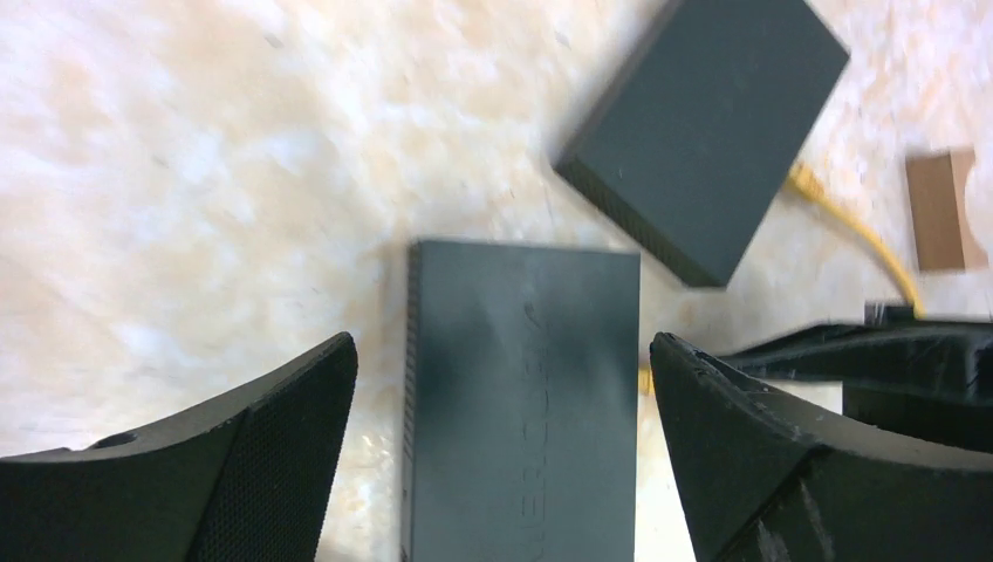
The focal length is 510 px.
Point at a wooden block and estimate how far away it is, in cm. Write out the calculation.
Position in the image: (950, 251)
Edges: (939, 154), (954, 270)
Apparent span = √((954 − 939)² + (270 − 154)²) = 117 px
Real span ≈ 7.3 cm
Depth = focal length × real span / apparent span = 510 × 7.3 / 117 = 31.8 cm
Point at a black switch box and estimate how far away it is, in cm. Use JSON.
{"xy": [680, 151], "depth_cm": 23.5}
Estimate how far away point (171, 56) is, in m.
0.19
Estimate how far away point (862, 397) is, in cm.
22.1
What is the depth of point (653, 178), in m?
0.23
